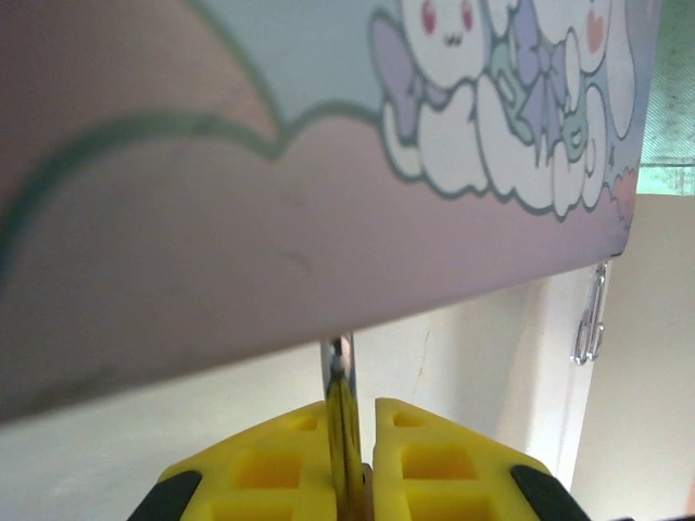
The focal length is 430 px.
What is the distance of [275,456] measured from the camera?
0.230 feet

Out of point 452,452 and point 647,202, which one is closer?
point 452,452

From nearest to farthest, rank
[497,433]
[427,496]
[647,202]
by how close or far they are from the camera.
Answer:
1. [427,496]
2. [497,433]
3. [647,202]

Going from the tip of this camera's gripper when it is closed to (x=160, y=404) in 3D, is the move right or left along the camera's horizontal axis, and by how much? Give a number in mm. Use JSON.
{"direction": "left", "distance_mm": 45}

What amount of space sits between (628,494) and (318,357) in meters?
0.612

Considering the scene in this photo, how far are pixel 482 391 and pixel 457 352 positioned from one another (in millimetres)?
52

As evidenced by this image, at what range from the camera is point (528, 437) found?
1.134ft

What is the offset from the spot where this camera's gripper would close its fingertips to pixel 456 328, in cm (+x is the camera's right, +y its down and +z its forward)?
(5.3, 0.1, 12.1)

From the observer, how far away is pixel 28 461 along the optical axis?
79mm

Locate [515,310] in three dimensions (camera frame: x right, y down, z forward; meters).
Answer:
(0.110, 0.035, 0.281)

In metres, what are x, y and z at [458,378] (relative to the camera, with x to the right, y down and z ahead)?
(0.058, 0.063, 0.225)

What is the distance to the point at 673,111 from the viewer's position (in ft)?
0.898

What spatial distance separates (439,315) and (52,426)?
15.4 cm

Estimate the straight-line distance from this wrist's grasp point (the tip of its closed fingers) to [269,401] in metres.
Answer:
0.040

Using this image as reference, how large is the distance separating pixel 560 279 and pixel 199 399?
0.337 meters

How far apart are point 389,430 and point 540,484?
0.083 ft

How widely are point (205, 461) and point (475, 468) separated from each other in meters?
0.041

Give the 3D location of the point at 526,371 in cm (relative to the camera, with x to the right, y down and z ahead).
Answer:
(13.3, 8.5, 31.7)

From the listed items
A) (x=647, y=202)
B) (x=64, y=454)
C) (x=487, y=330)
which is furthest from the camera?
(x=647, y=202)

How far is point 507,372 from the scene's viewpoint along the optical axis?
284mm

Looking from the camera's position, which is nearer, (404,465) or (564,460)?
(404,465)

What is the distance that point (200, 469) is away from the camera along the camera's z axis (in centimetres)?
6.3

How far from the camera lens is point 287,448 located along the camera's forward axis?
0.070 meters

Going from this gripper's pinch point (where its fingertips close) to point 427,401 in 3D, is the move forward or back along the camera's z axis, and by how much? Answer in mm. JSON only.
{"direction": "forward", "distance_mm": 106}

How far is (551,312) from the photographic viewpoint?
35.1 cm

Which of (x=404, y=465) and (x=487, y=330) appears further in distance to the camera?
(x=487, y=330)

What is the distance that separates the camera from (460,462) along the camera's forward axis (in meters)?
0.067
